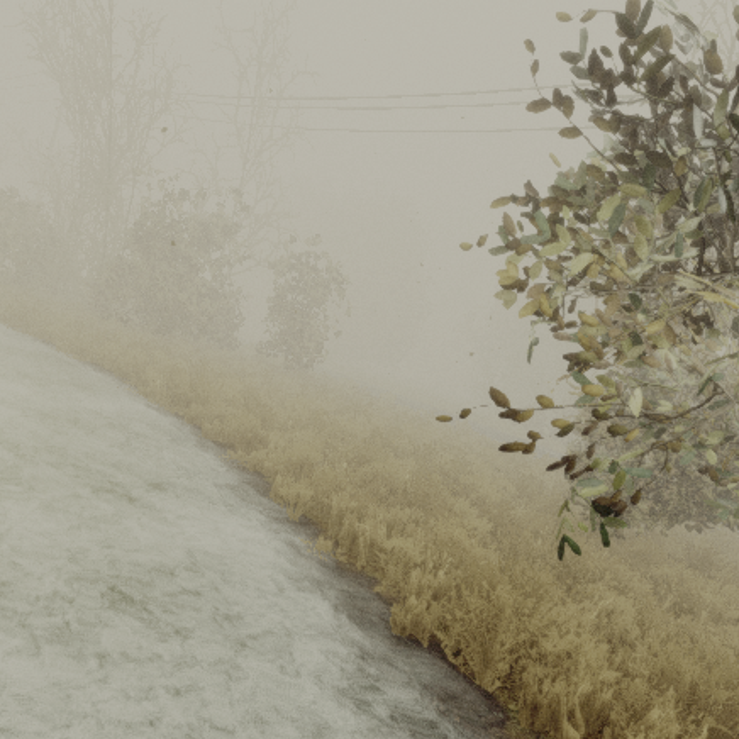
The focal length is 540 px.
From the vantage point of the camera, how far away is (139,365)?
11562 millimetres

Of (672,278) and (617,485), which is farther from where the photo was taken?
(672,278)

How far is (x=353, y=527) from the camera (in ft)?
19.2

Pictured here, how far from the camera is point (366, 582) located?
209 inches

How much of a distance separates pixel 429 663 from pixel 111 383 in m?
8.88

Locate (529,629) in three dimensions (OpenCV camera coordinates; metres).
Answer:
(1.23, 2.03, 4.22)

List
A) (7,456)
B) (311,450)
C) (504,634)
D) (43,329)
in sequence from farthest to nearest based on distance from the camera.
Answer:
1. (43,329)
2. (311,450)
3. (7,456)
4. (504,634)

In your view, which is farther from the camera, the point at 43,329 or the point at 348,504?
the point at 43,329

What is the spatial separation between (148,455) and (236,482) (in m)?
1.32

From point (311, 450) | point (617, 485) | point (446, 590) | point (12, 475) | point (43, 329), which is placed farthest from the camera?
point (43, 329)

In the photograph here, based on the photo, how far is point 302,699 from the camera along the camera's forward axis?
11.3ft

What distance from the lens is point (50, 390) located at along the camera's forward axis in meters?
9.10

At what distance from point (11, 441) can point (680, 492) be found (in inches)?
383

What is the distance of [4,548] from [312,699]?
2803mm

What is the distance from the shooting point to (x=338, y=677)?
3.75m

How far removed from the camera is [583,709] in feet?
12.9

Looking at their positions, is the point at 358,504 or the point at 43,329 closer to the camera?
the point at 358,504

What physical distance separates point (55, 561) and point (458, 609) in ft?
10.8

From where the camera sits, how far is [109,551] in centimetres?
456

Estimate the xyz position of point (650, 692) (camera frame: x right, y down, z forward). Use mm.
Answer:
(2210, 2574, 4353)

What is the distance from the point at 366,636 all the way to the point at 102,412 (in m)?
6.31

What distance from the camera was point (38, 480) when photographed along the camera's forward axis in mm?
5616
